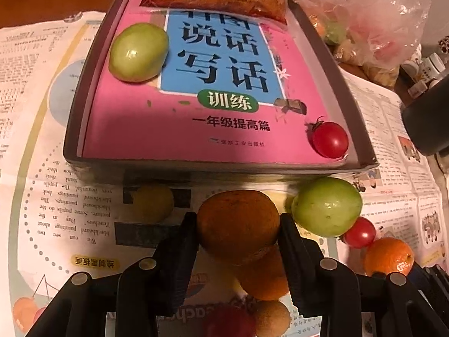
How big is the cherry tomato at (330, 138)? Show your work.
Real span ≈ 2.9 cm
Edges: (328, 157), (332, 121)
Span in the image = √((332 − 328)² + (157 − 121)²) = 36 px
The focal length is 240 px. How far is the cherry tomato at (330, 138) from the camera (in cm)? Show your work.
Depth = focal length × real span / span in the image = 240 × 2.9 / 36 = 19.3 cm
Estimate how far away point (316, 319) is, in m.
0.141
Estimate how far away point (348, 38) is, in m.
0.310
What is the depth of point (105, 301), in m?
0.061
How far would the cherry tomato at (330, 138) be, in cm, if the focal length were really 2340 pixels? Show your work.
Depth = focal length × real span / span in the image = 2340 × 2.9 / 36 = 188.5 cm
